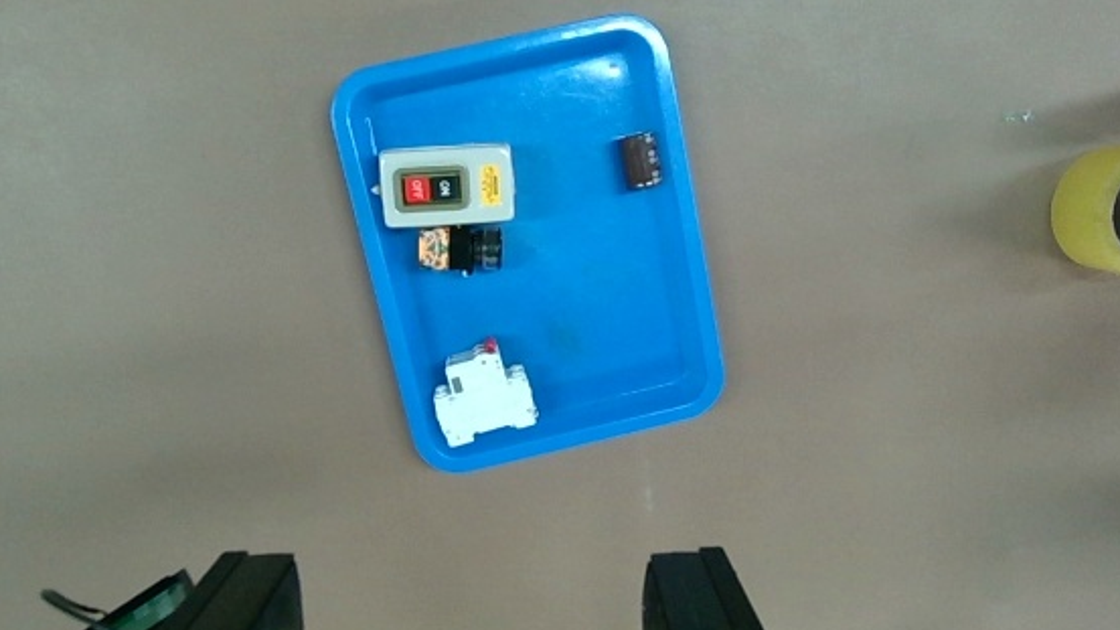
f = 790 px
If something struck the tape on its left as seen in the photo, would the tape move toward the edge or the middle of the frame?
the edge
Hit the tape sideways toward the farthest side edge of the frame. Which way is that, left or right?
left
